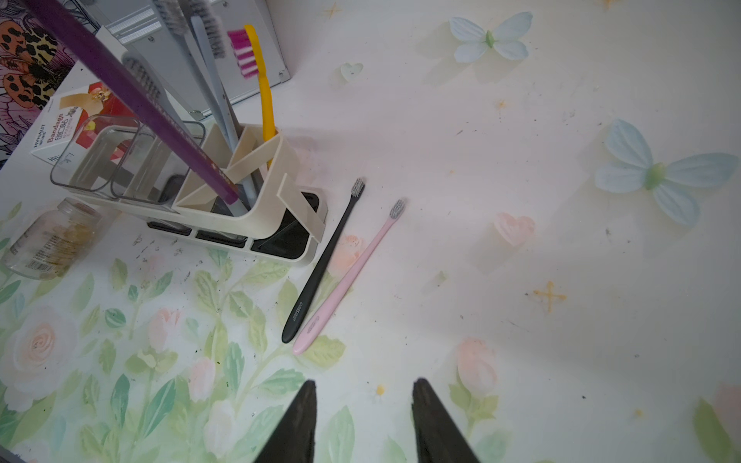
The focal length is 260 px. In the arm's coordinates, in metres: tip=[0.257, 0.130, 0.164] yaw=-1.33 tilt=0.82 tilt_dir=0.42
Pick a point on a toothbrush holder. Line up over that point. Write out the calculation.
Toothbrush holder: pixel (280, 161)
Where the gripper would land: (397, 360)
Error right in the image ≈ -0.079 m
Error up in the image ≈ 0.140 m
Image right, in the arm's axes = (cos(yaw), sin(yaw)) = (cos(-1.33), sin(-1.33)) = (0.238, -0.971)
Image up, in the arm's axes = (-sin(yaw), cos(yaw)) = (0.971, 0.238)
Move = error right × image right + error up × image up = -0.079 × (0.238, -0.971) + 0.140 × (0.971, 0.238) = (0.117, 0.110) m
Target = tip + move = (0.257, 0.130) + (0.117, 0.110) = (0.374, 0.240) m
Length of the move = √(0.117² + 0.110²) = 0.161 m
Lined up before the move (within 0.02 m)? 0.161 ≥ 0.02, so no
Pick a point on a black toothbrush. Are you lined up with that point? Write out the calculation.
Black toothbrush: pixel (321, 269)
Where the gripper would land: (397, 360)
Error right in the image ≈ -0.078 m
Error up in the image ≈ 0.084 m
Image right, in the arm's axes = (cos(yaw), sin(yaw)) = (cos(-1.33), sin(-1.33)) = (0.238, -0.971)
Image up, in the arm's axes = (-sin(yaw), cos(yaw)) = (0.971, 0.238)
Move = error right × image right + error up × image up = -0.078 × (0.238, -0.971) + 0.084 × (0.971, 0.238) = (0.063, 0.096) m
Target = tip + move = (0.257, 0.130) + (0.063, 0.096) = (0.320, 0.226) m
Length of the move = √(0.063² + 0.096²) = 0.115 m
Lined up (within 0.02 m)? 0.115 ≥ 0.02, so no
